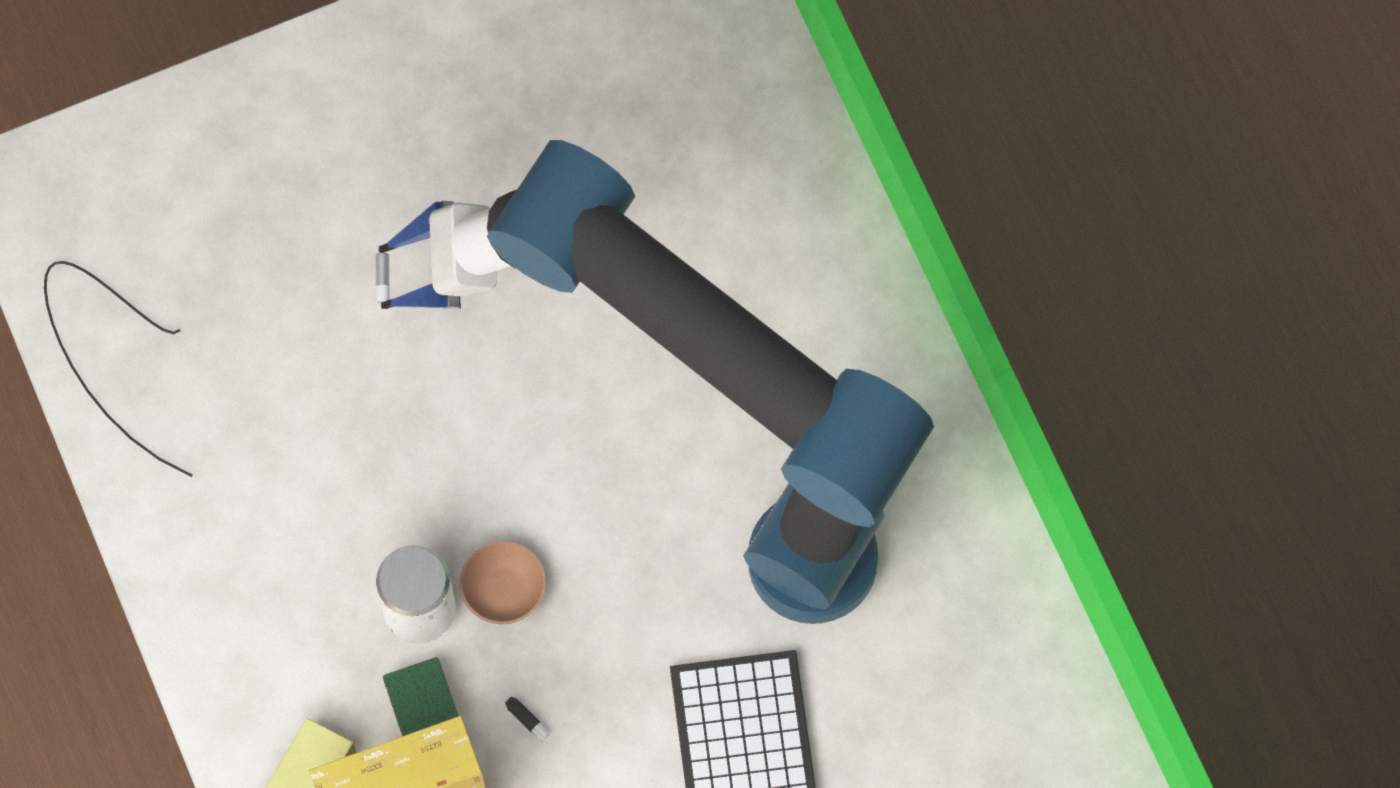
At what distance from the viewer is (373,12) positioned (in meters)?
4.771

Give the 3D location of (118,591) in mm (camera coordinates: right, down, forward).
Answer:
(-597, 203, 4566)

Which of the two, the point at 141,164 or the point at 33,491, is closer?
the point at 141,164

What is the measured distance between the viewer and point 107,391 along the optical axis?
4636 millimetres

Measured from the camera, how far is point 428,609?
4445 mm

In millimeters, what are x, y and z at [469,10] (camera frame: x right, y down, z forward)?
(-247, -411, 4771)

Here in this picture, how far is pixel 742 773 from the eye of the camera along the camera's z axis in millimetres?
4486

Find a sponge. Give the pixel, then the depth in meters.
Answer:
(420, 696), 4.491 meters

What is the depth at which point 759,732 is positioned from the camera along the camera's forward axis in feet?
14.751

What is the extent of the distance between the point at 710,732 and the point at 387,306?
54.2cm

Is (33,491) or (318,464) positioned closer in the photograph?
(318,464)

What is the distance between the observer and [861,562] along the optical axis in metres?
4.534

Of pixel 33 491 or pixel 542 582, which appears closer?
pixel 542 582

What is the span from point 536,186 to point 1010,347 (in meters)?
1.249

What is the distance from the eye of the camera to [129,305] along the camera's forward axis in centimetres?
466.3

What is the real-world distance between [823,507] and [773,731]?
409 millimetres

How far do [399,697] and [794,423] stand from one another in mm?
601

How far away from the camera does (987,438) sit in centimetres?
461.2
